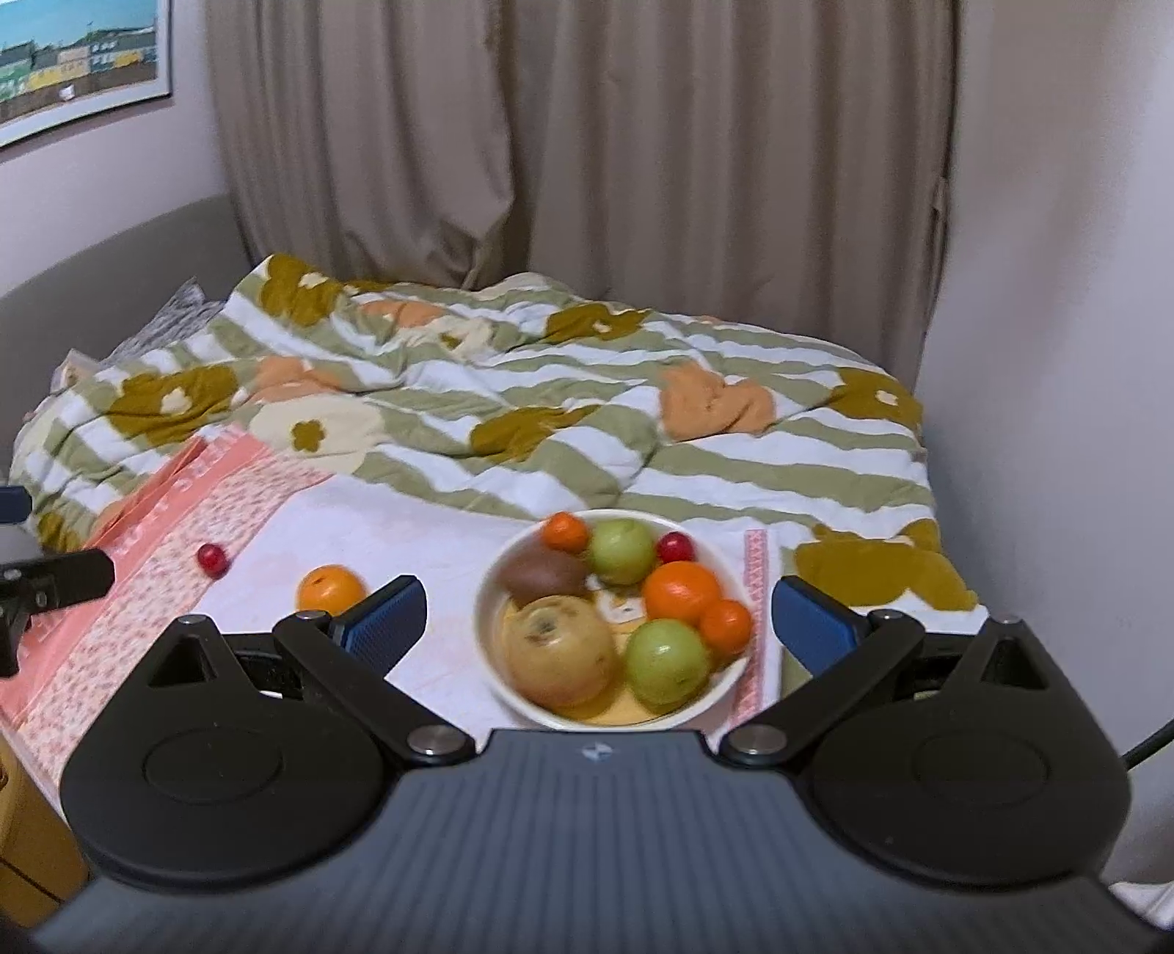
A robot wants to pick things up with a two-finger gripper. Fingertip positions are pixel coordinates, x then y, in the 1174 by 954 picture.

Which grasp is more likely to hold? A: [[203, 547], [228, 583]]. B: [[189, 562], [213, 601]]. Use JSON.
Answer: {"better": "A", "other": "slips"}

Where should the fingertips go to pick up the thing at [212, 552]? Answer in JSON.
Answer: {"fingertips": [[194, 578], [236, 550]]}

